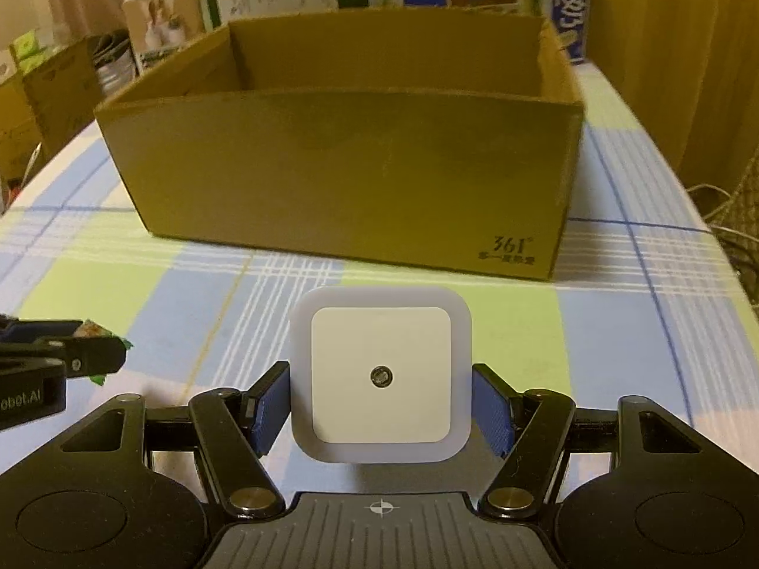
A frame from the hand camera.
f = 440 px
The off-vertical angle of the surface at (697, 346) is 90°.
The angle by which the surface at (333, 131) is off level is 88°.
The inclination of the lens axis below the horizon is 47°.
